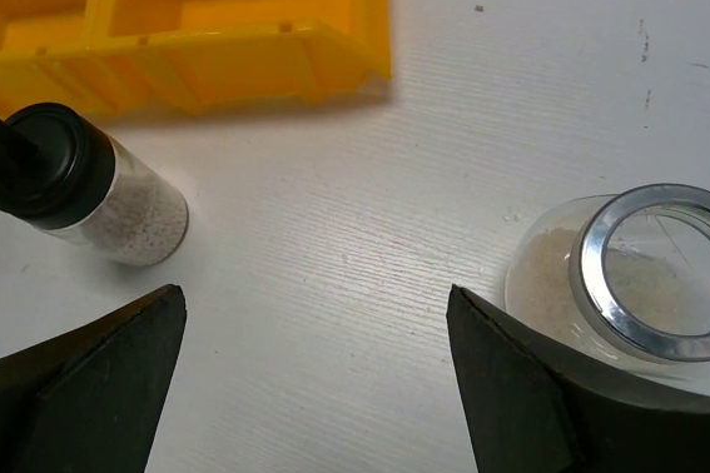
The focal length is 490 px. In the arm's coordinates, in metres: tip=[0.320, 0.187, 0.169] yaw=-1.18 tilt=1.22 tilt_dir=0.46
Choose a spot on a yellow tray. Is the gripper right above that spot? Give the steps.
Yellow tray: pixel (98, 24)
Spot straight below the gripper: (373, 354)
Offset right in the image ~ -0.158 m
Offset up in the image ~ 0.193 m
Image right, in the arm's axes = (cos(yaw), sin(yaw)) = (cos(-1.18), sin(-1.18)) = (0.381, -0.925)
Image up, in the arm's axes = (-sin(yaw), cos(yaw)) = (0.925, 0.381)
Move = offset right * image right + offset up * image up = -0.158 * (0.381, -0.925) + 0.193 * (0.925, 0.381) = (0.118, 0.220) m
New position = tip + move = (0.320, 0.187) + (0.118, 0.220) = (0.438, 0.407) m
Distance to move = sqrt(0.118**2 + 0.220**2) = 0.250 m
Lined up (within 0.02 m)? 0.250 >= 0.02, so no
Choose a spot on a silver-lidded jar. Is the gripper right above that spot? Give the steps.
Silver-lidded jar: pixel (645, 245)
Spot straight below the gripper: (373, 354)
Offset right in the image ~ 0.130 m
Offset up in the image ~ 0.037 m
Image right, in the arm's axes = (cos(yaw), sin(yaw)) = (cos(-1.18), sin(-1.18)) = (0.381, -0.925)
Image up, in the arm's axes = (-sin(yaw), cos(yaw)) = (0.925, 0.381)
Move = offset right * image right + offset up * image up = 0.130 * (0.381, -0.925) + 0.037 * (0.925, 0.381) = (0.084, -0.106) m
New position = tip + move = (0.320, 0.187) + (0.084, -0.106) = (0.404, 0.081) m
Distance to move = sqrt(0.084**2 + (-0.106)**2) = 0.135 m
Lined up (within 0.02 m)? 0.135 >= 0.02, so no
